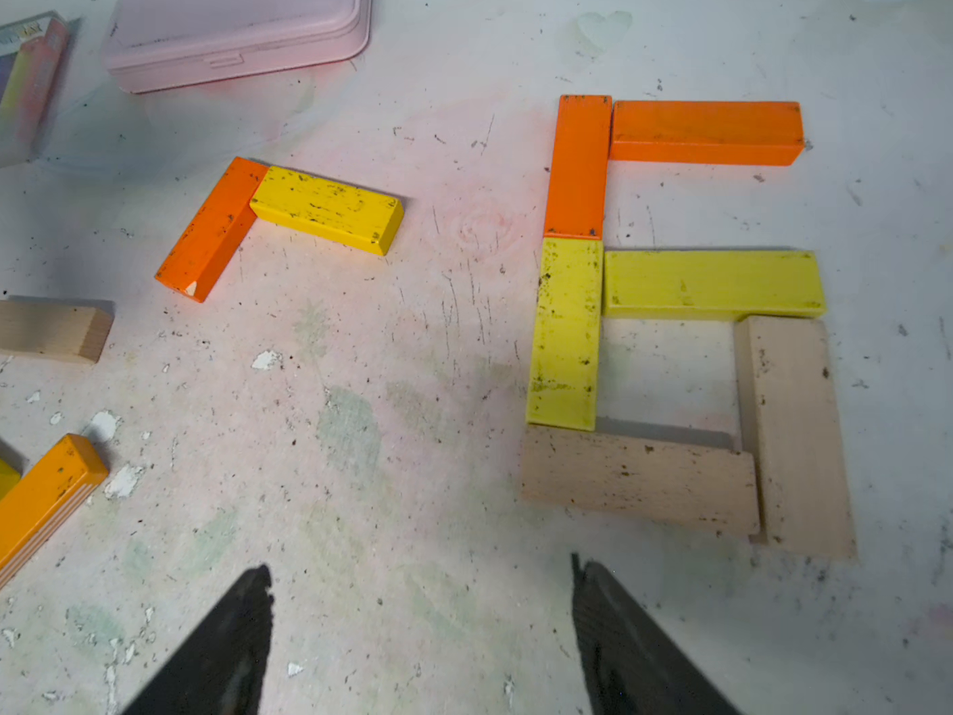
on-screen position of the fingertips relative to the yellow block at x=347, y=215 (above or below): below
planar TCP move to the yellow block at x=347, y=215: 38 mm to the left / 23 mm up
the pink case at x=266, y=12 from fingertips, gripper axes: 102 mm to the left / 127 mm up / 307 mm forward
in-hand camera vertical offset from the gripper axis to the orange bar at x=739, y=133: 65 mm up
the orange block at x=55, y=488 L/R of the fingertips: left
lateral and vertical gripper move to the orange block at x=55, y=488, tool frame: 184 mm to the left / 86 mm down
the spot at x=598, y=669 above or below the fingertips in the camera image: below
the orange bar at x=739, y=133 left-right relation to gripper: right
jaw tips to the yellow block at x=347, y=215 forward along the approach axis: 197 mm
